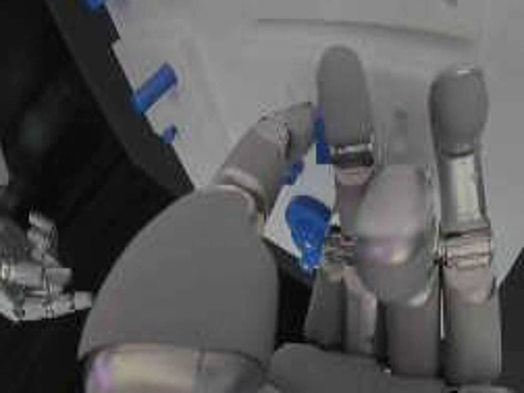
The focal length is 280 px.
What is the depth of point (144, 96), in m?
0.190
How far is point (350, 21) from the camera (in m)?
0.114
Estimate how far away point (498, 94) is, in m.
0.095
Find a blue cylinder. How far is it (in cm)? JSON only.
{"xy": [165, 80], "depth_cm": 20.0}
